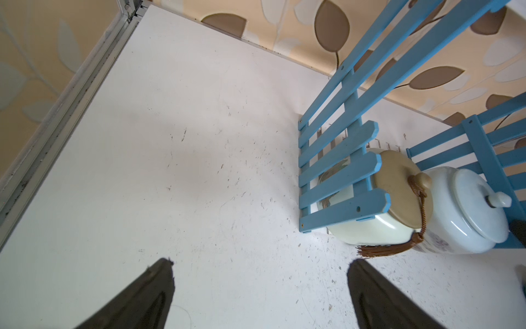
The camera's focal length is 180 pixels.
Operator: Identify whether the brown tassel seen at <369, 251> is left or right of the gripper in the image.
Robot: Right
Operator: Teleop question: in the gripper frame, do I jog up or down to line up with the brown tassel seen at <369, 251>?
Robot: Down
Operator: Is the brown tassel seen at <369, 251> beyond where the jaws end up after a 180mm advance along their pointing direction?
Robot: Nope
